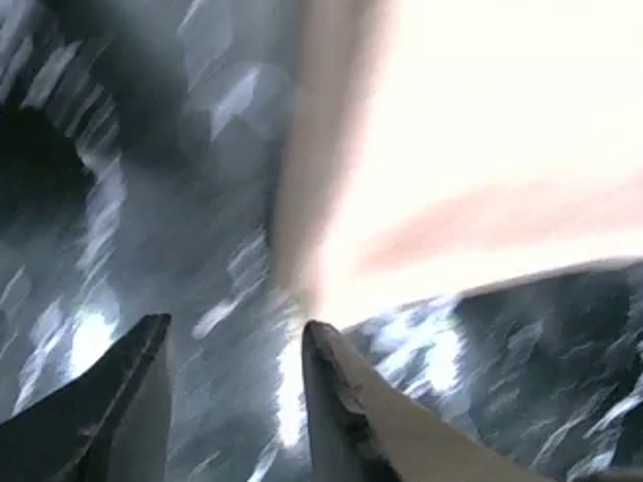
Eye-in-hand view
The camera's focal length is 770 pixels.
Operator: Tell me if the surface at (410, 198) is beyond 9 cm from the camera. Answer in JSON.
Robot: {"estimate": true}
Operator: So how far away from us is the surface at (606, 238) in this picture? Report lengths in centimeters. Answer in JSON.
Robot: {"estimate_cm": 22.7}
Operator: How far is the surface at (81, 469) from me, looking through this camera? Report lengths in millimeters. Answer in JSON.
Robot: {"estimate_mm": 74}
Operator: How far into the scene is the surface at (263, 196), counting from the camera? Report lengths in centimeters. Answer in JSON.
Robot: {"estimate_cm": 17.3}
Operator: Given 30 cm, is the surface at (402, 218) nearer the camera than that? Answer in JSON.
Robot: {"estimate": true}
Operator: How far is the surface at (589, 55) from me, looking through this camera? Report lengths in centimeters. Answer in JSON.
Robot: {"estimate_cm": 19.0}
